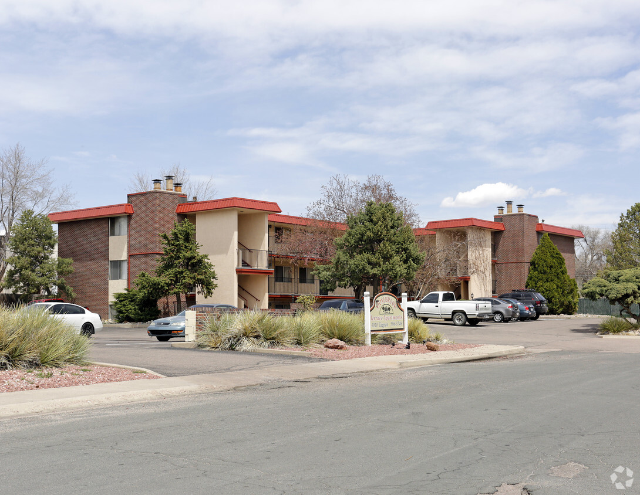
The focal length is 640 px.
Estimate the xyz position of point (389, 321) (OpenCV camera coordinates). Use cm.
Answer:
(224, 240, 2075)

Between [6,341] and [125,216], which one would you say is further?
[125,216]

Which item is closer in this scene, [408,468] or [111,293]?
[408,468]

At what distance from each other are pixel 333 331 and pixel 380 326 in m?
1.49

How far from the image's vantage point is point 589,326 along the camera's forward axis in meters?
34.5

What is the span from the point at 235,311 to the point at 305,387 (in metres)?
9.63

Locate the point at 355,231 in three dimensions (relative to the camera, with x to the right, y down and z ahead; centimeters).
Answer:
(178, -81, 3228)

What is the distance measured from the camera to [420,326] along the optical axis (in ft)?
73.5

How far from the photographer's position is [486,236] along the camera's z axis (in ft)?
171

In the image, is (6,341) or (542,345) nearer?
(6,341)

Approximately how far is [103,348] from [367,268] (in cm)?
1509

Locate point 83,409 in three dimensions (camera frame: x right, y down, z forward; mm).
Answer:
(-3683, 2521, 10023)

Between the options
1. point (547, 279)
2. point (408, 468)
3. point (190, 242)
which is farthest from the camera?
point (547, 279)

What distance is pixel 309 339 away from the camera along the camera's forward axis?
1952 centimetres

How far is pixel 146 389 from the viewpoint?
37.9 ft

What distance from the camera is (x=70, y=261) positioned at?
4169 cm

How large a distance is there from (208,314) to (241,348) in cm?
239

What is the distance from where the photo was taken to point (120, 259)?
136 ft

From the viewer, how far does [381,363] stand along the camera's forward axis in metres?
16.4

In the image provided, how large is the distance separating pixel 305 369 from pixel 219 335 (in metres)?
5.29

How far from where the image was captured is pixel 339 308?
30.4 metres

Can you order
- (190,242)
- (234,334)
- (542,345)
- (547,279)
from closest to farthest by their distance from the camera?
(234,334)
(542,345)
(190,242)
(547,279)

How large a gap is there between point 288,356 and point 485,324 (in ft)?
74.2
